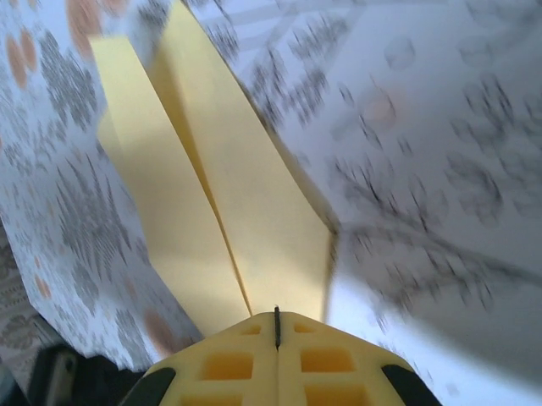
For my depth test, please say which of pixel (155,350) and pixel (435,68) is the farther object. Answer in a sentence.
That's pixel (155,350).
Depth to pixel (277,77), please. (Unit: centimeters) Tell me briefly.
10 centimeters or so.
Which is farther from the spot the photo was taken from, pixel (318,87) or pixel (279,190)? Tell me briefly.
Pixel (279,190).
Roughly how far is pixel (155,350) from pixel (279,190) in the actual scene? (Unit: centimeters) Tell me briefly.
18 centimeters or so.
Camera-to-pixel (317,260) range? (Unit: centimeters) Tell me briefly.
Looks like 11 centimeters.
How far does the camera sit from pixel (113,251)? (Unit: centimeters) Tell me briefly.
24 centimeters or so.
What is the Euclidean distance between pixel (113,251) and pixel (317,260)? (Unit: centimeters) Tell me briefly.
Roughly 18 centimeters.
